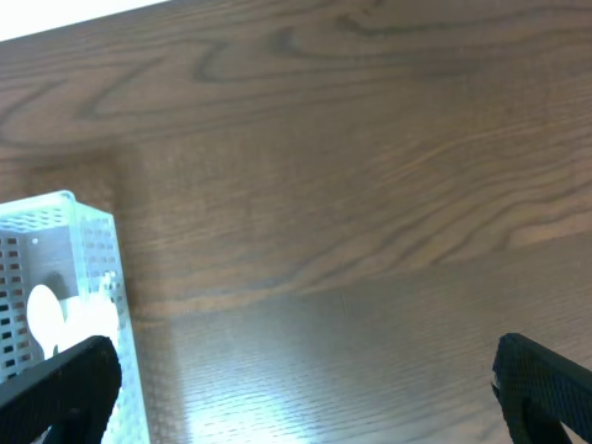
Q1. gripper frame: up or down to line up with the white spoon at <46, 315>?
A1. down

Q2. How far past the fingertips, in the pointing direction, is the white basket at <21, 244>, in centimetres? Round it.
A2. 30

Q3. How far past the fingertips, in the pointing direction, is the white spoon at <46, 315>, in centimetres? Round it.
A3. 26

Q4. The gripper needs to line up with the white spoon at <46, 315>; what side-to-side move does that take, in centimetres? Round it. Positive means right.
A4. -26

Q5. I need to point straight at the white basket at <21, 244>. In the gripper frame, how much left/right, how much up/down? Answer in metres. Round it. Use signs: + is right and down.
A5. (-0.30, 0.13)

